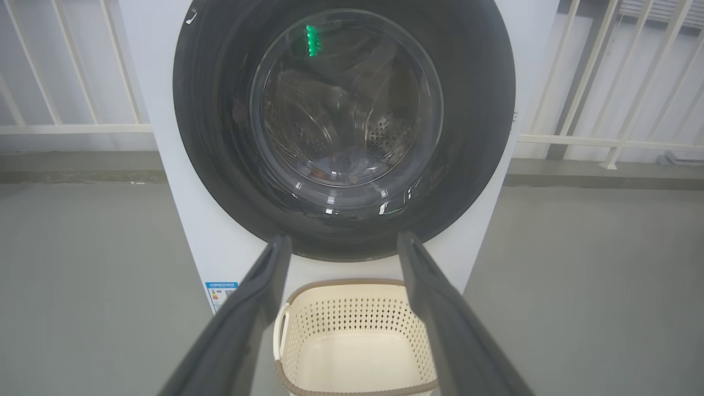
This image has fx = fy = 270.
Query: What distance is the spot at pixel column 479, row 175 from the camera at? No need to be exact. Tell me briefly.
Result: Roughly 16 inches from the viewpoint.
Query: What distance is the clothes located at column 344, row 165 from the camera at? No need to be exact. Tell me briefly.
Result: Roughly 19 inches from the viewpoint.
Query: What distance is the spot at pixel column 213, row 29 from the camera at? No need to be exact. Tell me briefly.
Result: Roughly 12 inches from the viewpoint.
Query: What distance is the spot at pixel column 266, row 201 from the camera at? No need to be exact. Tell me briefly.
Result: Roughly 17 inches from the viewpoint.
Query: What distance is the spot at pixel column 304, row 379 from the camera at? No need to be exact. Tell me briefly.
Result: Roughly 20 inches from the viewpoint.
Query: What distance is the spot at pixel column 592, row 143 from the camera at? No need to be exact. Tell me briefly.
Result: Roughly 53 inches from the viewpoint.
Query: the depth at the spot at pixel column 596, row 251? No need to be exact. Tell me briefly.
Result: Maybe 34 inches.
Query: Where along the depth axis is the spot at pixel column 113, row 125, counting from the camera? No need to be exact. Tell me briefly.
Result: Roughly 37 inches from the viewpoint.
